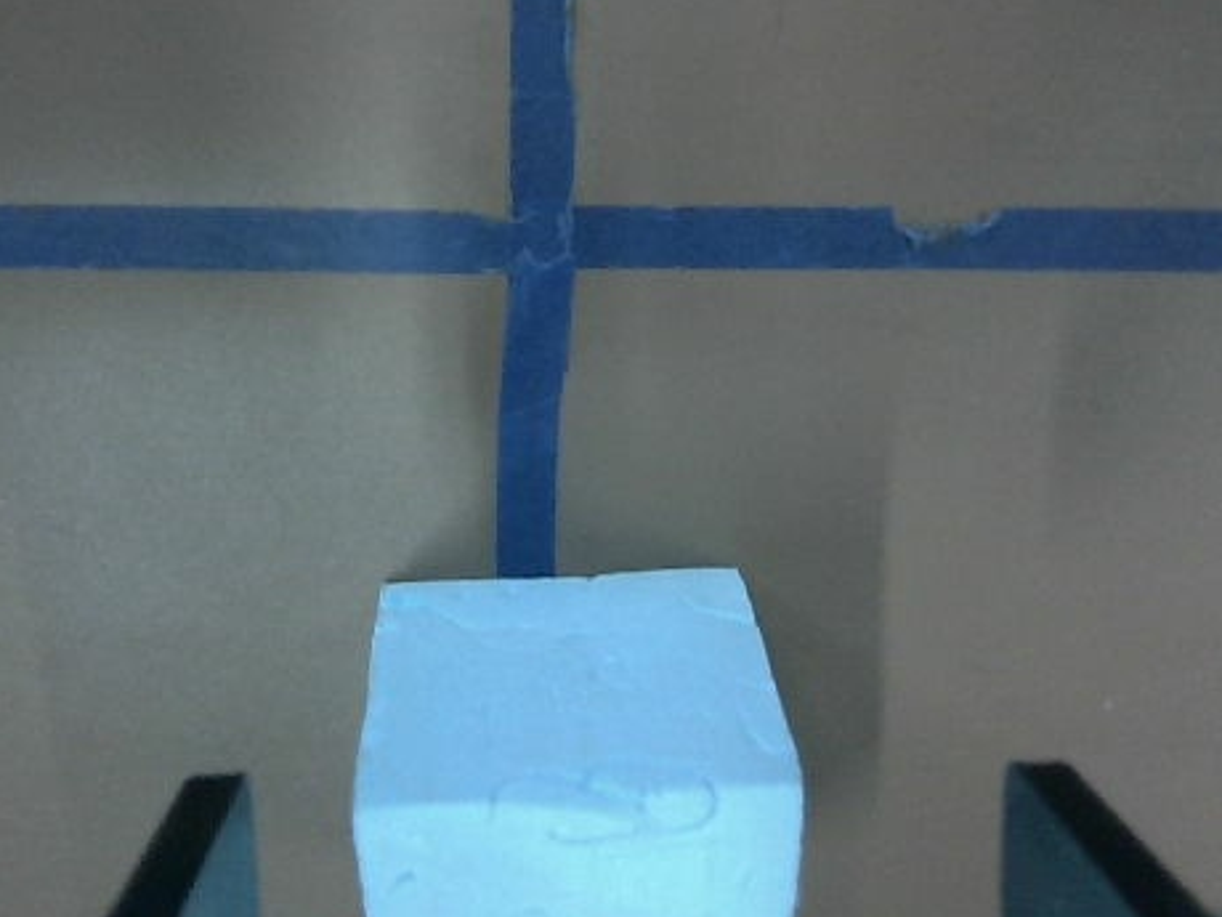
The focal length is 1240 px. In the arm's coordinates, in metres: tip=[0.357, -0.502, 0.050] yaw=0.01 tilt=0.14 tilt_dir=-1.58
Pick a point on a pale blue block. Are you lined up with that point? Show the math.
Pale blue block: pixel (580, 809)
Where the gripper would land: (619, 795)
Gap right in the image: about -0.006 m
Gap up in the image: about 0.001 m
Image right, in the arm's axes = (cos(yaw), sin(yaw)) = (cos(0.01), sin(0.01)) = (1.000, 0.010)
Image up, in the arm's axes = (-sin(yaw), cos(yaw)) = (-0.010, 1.000)
Move = gap right * image right + gap up * image up = -0.006 * (1.000, 0.010) + 0.001 * (-0.010, 1.000) = (-0.006, 0.001) m
Target = tip + move = (0.357, -0.502) + (-0.006, 0.001) = (0.351, -0.501) m
Distance to move = sqrt((-0.006)^2 + 0.001^2) = 0.006 m
Lined up (within 0.02 m)? 0.006 < 0.02, so yes
